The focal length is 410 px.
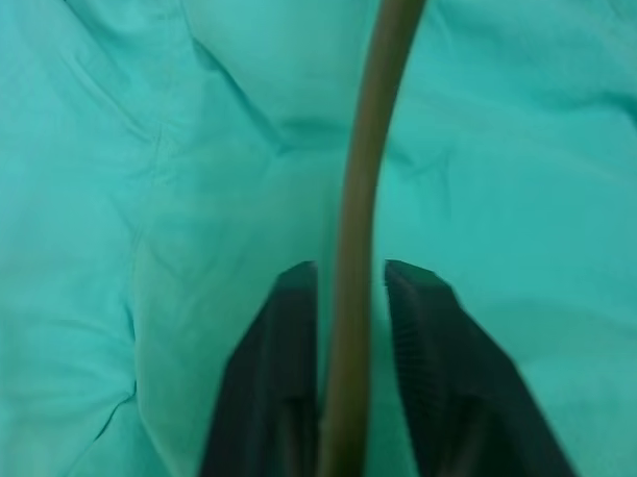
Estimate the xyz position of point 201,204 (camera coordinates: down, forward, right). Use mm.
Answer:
(-12, 145, -41)

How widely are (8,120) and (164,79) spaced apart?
6.4 centimetres

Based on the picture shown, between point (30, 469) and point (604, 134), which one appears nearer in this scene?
point (30, 469)

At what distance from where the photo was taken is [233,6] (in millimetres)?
154

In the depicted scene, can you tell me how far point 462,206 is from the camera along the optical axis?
0.484ft

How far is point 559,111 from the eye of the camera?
16.0cm

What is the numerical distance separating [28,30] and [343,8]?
0.142m

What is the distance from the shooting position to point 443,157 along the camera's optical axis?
150mm

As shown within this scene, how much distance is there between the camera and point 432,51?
0.520ft

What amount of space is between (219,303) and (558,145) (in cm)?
13.8

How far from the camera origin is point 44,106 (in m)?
0.163

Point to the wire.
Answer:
(358,247)

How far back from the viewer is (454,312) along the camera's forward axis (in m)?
0.076

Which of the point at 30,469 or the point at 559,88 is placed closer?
the point at 30,469

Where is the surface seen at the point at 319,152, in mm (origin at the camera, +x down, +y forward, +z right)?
(-32, 154, 0)

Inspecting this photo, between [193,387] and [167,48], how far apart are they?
138mm

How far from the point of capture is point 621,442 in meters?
0.114
